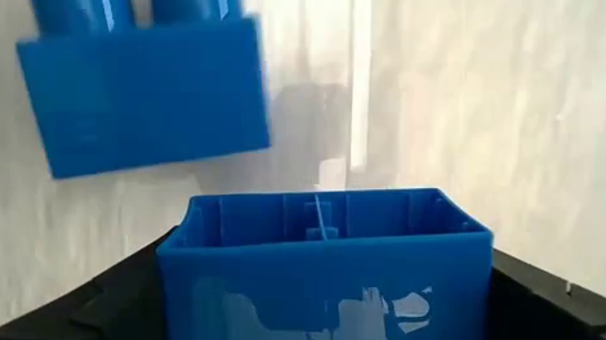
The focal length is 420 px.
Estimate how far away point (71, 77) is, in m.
0.112
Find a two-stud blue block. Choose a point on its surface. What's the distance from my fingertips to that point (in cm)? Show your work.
Where the fingertips would meet: at (320, 252), depth ≈ 10.9 cm
Two-stud blue block: at (148, 94), depth ≈ 11.7 cm
Ahead = object depth - fingertip depth = 11.7 - 10.9 = 0.8 cm
Right of the fingertips ≈ -4.7 cm
Down from the fingertips ≈ -4.3 cm
Distance = √(ahead² + right² + down²) = √(0.8² + (-4.7)² + (-4.3)²) = 6.4 cm
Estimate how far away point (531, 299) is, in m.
0.071
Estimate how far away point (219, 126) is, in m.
0.123
